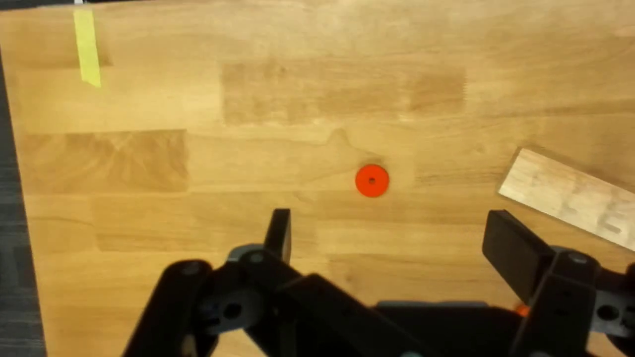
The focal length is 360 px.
What's the z-distance of the spot at pixel x=382, y=245 from the camera? I need it in cm. Leave out the unit.
42.5

What is the true 3D distance from the spot at pixel x=241, y=147 to the spot at pixel x=171, y=141? I need it in cm. Leave out the unit.
8.7

how far away is the spot at pixel x=577, y=159 from the camera in this shot
I need it in cm. Leave out the unit.
38.6

